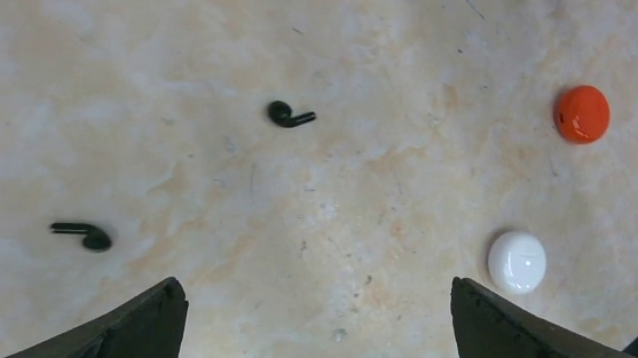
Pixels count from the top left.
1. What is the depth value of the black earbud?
about 0.287 m
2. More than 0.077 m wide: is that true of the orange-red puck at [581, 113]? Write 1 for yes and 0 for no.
0
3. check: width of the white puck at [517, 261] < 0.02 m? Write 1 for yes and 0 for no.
0
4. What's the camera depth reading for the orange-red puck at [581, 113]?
about 0.365 m
